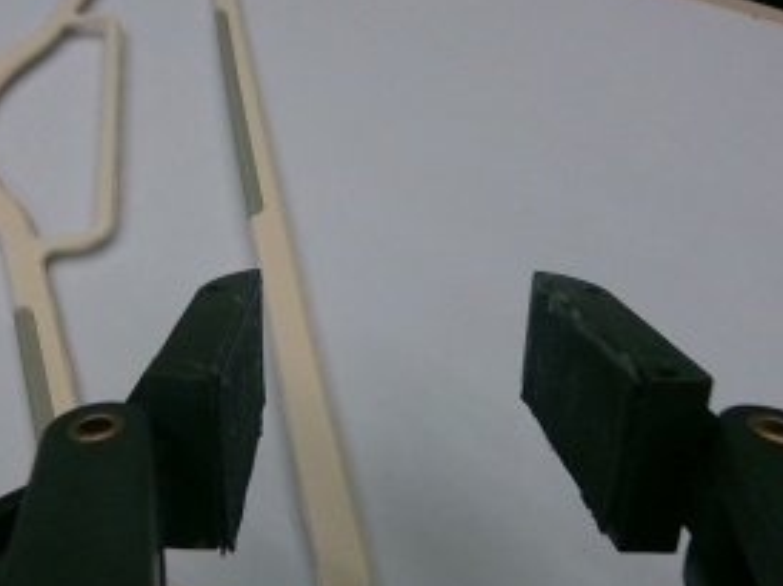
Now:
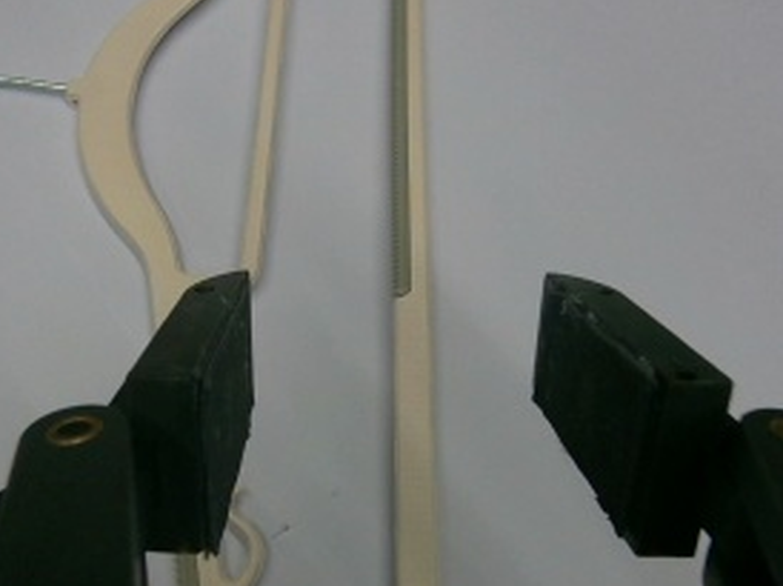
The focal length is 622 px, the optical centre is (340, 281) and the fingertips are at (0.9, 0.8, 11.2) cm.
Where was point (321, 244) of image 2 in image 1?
[173, 196]
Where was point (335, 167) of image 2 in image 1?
[180, 142]
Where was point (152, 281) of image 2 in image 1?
[7, 251]
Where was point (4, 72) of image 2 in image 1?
out of view
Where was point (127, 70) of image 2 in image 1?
out of view
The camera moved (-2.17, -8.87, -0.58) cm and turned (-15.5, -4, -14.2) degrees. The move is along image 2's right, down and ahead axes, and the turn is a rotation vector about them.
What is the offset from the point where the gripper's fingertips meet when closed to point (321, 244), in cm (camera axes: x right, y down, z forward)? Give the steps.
Match in image 1: (173, 196)
Lens distortion: small
Corrected for the turn = (173, 196) rotated by (15.5, 4, 14.2) degrees = (256, -19)
Disparity in y = -19 - 244 = -263 px
Pixels from centre = -19 - 281 = -300 px
Depth = (focal length * move down - pixels from centre * move ahead) / disparity = (622 * (-8.87) - (-300) * (-0.58)) / (-263) = (-5517.14 - 174) / (-263) = -5691.14 / (-263) = 21.6 cm
Right of the camera = (x - centre x) * depth / focal length = (321 - 340) * 21.6 / 622 = -0.7 cm
Down from the camera = (y - centre y) * depth / focal length = (244 - 281) * 21.6 / 622 = -1.3 cm
From the fingertips = (right, down, depth) - fingertips = (-0.7, -1.3, 21.6) - (0.9, 0.8, 11.2) = (-1.6, -2.1, 10.4) cm
Between the fingers? no
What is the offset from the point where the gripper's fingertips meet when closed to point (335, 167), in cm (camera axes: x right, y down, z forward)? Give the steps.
Match in image 1: (180, 142)
Lens distortion: small
Corrected for the turn = (180, 142) rotated by (15.5, 4, 14.2) degrees = (275, -81)
Disparity in y = -81 - 167 = -248 px
Pixels from centre = -81 - 281 = -362 px
Depth = (focal length * move down - pixels from centre * move ahead) / disparity = (622 * (-8.87) - (-362) * (-0.58)) / (-248) = (-5517.14 - 209.96) / (-248) = -5727.1 / (-248) = 23.1 cm
Right of the camera = (x - centre x) * depth / focal length = (335 - 340) * 23.1 / 622 = -0.2 cm
Down from the camera = (y - centre y) * depth / focal length = (167 - 281) * 23.1 / 622 = -4.2 cm
From the fingertips = (right, down, depth) - fingertips = (-0.2, -4.2, 23.1) - (0.9, 0.8, 11.2) = (-1.1, -5.0, 11.9) cm
Between the fingers? no
